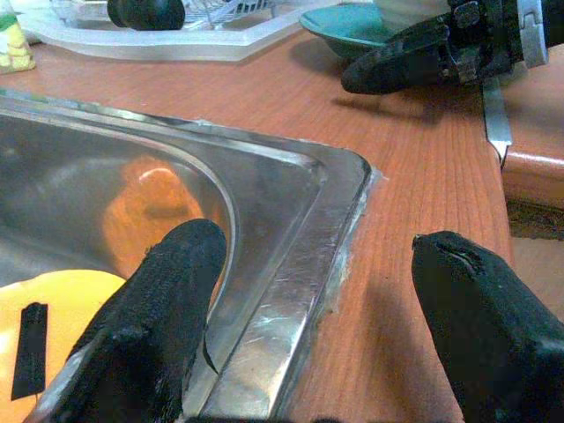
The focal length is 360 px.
(1) depth from camera for the spot at pixel (5, 102)
A: 26.4 cm B: 115.3 cm C: 43.2 cm D: 70.6 cm
Solution: A
(2) Checking: how far is the spot at pixel (378, 174) from the spot at pixel (293, 101)?
A: 11.1 cm B: 3.0 cm C: 5.8 cm
Solution: A
(3) Straight-line distance, the spot at pixel (397, 208) to the spot at pixel (379, 164)?
A: 3.9 cm B: 6.0 cm
Solution: A
(4) Which one's nearer, the spot at pixel (378, 174) or the spot at pixel (542, 98)?
A: the spot at pixel (378, 174) B: the spot at pixel (542, 98)
Solution: A
